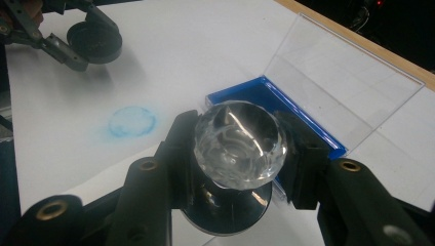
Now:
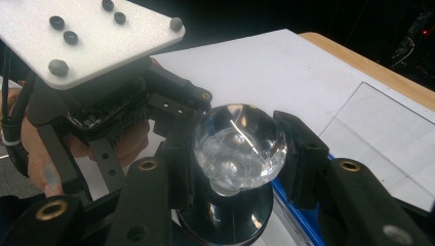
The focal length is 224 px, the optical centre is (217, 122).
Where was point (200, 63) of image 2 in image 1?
[154, 12]
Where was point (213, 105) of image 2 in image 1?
[167, 49]
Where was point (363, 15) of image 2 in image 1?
out of view
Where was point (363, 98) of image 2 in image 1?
[300, 28]
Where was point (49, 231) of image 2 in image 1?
on the gripper
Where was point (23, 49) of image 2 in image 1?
out of view
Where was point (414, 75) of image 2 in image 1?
hidden
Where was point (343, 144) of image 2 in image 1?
[288, 80]
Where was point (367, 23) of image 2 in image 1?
out of view
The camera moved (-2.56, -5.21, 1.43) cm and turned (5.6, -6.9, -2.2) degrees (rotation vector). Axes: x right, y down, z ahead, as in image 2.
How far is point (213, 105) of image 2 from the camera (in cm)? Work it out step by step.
In image 1: (167, 49)
Lens distortion: small
With the camera's turn undone = (167, 49) rotated by (-5.6, 6.9, 2.2) degrees = (198, 72)
Disparity in y = 72 - 105 = -33 px
Pixels from centre = 72 - 122 = -50 px
Depth = (focal length × move down - pixels from centre × move ahead) / disparity = (224 × (-5.21) - (-50) × 1.43) / (-33) = (-1167.04 - (-71.5)) / (-33) = -1095.54 / (-33) = 33.2 cm
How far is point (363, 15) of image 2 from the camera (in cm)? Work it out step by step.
In image 1: out of view, so can't triangulate
Depth ≈ 119.3 cm
